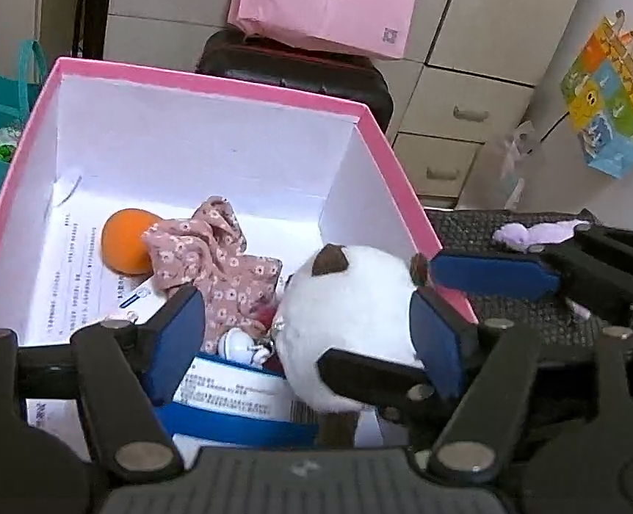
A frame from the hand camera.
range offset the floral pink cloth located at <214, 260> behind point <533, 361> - 7.4 in.
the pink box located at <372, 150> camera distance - 13.3 in.
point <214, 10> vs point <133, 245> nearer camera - Point <133, 245>.
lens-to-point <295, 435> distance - 9.6 in.
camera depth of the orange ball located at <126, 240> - 12.1 in.
